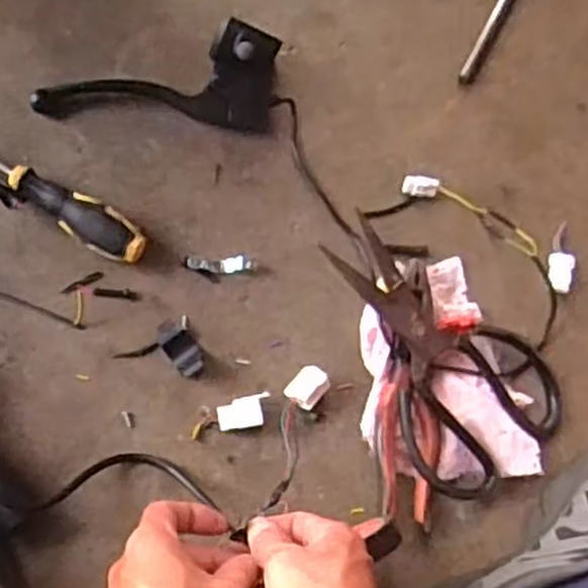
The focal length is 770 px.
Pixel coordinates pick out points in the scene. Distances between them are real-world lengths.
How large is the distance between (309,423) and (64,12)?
37.5 cm

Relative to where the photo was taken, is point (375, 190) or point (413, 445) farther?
point (375, 190)

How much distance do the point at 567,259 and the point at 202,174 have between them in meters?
0.284

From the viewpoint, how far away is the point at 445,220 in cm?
64.5

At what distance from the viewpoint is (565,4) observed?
69.8cm

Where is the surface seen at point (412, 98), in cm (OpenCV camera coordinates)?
(8.4, -14.6, 65.9)

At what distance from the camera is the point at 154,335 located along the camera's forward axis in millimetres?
576

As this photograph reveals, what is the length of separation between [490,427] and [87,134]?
1.229 feet

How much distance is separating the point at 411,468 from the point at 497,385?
9.2 centimetres

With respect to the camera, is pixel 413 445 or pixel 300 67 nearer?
pixel 413 445

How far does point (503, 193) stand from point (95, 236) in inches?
12.64

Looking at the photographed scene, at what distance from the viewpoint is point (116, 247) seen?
1.844ft

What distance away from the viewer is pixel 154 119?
612 mm

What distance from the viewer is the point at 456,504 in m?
0.600

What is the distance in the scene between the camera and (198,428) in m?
0.566

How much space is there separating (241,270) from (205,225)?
0.150ft

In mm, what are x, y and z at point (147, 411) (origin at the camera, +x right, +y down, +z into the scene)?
(-111, 88, 564)

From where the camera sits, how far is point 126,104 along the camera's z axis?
61.0 centimetres

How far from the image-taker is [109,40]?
62.4cm

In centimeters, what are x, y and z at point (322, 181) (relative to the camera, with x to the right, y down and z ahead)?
(1.7, -8.3, 63.0)
